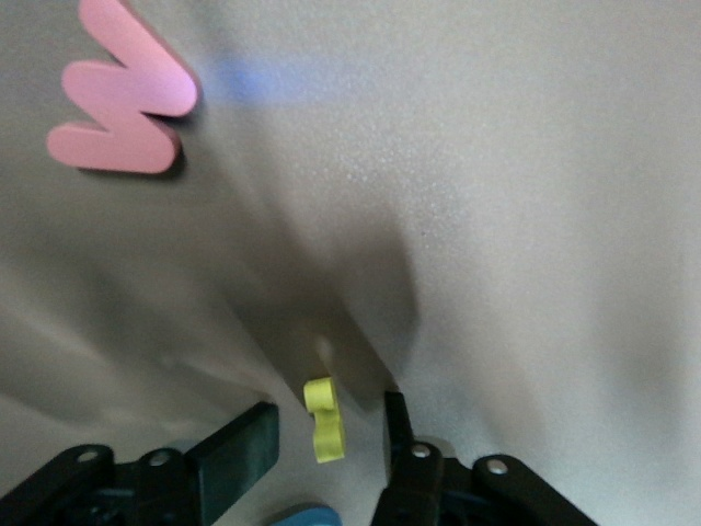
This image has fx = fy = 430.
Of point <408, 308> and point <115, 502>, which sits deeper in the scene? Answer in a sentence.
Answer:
Of the two, point <408, 308> and point <115, 502>, the farther is point <408, 308>.
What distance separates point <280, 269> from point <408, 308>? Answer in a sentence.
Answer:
The actual distance between point <280, 269> and point <408, 308> is close to 43 millimeters.
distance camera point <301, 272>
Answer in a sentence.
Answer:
Point <301, 272> lies at roughly 123 millimeters from the camera.
